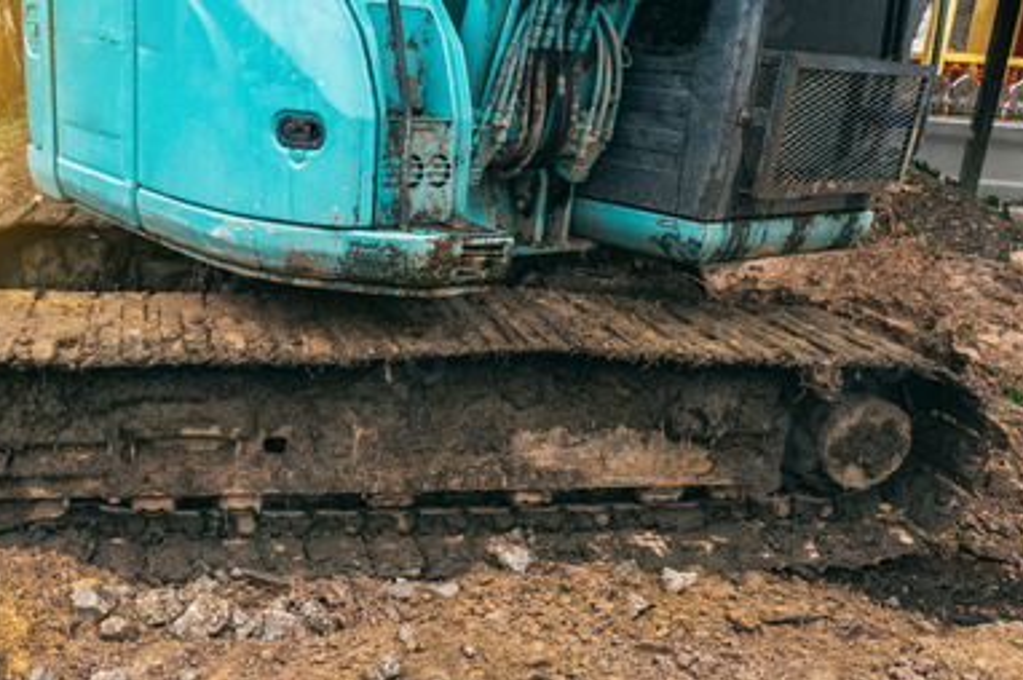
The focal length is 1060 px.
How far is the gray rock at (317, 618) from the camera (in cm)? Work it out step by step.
Endpoints: (300, 602), (336, 630)
Real size ≈ 16.4 cm
Size in pixels = √((336 - 300)² + (630 - 602)²) = 46 px
Distance = focal length × real size / size in pixels = 1060 × 16.4 / 46 = 377.9 cm
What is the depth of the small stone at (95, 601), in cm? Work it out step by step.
Endpoints: (71, 601), (114, 601)
Real size ≈ 14.8 cm
Size in pixels = 114 - 71 = 43 px
Distance = focal length × real size / size in pixels = 1060 × 14.8 / 43 = 364.8 cm
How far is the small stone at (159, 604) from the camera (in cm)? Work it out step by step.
Endpoints: (134, 607), (183, 607)
Real size ≈ 17.4 cm
Size in pixels = 183 - 134 = 49 px
Distance = focal length × real size / size in pixels = 1060 × 17.4 / 49 = 376.4 cm
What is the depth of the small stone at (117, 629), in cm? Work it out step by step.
Endpoints: (98, 627), (137, 631)
Real size ≈ 13.5 cm
Size in pixels = √((137 - 98)² + (631 - 627)²) = 39 px
Distance = focal length × real size / size in pixels = 1060 × 13.5 / 39 = 366.9 cm
